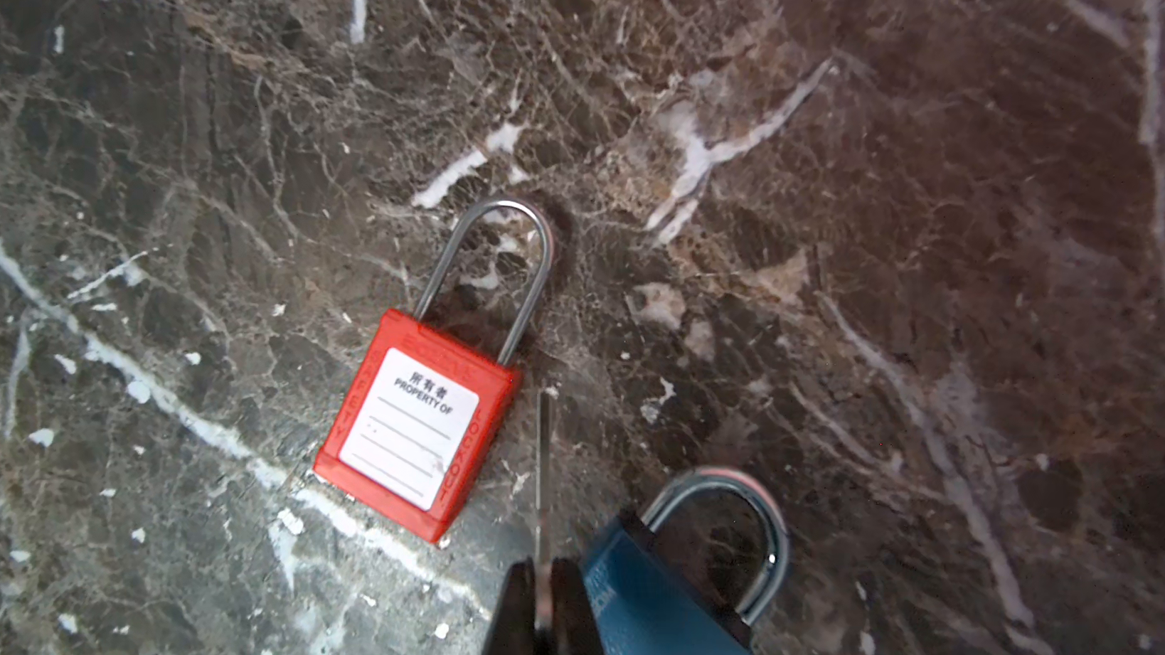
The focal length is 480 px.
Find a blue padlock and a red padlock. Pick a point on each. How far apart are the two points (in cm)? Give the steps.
Blue padlock: at (678, 648), depth ~ 11.8 cm
Red padlock: at (426, 402), depth ~ 12.4 cm
Gap across the image ~ 8.4 cm
Depth gap = 12.4 - 11.8 = 0.6 cm
Straight-line distance = sqrt(gap across the image**2 + depth gap**2) = sqrt(8.4**2 + 0.6**2) = 8.4 cm
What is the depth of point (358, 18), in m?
0.156
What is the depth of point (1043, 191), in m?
0.132
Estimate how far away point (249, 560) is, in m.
0.146
